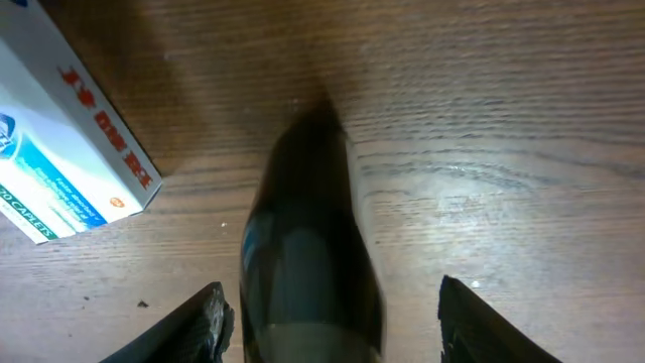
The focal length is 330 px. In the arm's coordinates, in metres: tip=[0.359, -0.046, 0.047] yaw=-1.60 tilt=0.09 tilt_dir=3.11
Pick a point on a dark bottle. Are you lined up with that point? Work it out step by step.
Dark bottle: pixel (309, 291)
Going straight down, the gripper lands at: (320, 196)
Gap right in the image ≈ -0.002 m
Gap up in the image ≈ 0.023 m, ignoring height (the point only appears below the landing spot because of the viewpoint)
Image right, in the arm's axes = (cos(yaw), sin(yaw)) = (cos(-1.60), sin(-1.60)) = (-0.029, -1.000)
Image up, in the arm's axes = (-sin(yaw), cos(yaw)) = (1.000, -0.029)
Move = gap right × image right + gap up × image up = -0.002 × (-0.029, -1.000) + 0.023 × (1.000, -0.029) = (0.023, 0.001) m
Target = tip + move = (0.359, -0.046) + (0.023, 0.001) = (0.382, -0.045) m
Distance to move = √(0.023² + 0.001²) = 0.023 m
Lined up (within 0.02 m)? 0.023 ≥ 0.02, so no
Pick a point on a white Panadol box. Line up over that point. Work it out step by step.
White Panadol box: pixel (82, 179)
Going straight down, the gripper lands at: (320, 196)
Gap right in the image ≈ -0.081 m
Gap up in the image ≈ 0.023 m
Image right, in the arm's axes = (cos(yaw), sin(yaw)) = (cos(-1.60), sin(-1.60)) = (-0.029, -1.000)
Image up, in the arm's axes = (-sin(yaw), cos(yaw)) = (1.000, -0.029)
Move = gap right × image right + gap up × image up = -0.081 × (-0.029, -1.000) + 0.023 × (1.000, -0.029) = (0.025, 0.080) m
Target = tip + move = (0.359, -0.046) + (0.025, 0.080) = (0.384, 0.034) m
Distance to move = √(0.025² + 0.080²) = 0.084 m
Already lined up (within 0.02 m)? 0.084 ≥ 0.02, so no
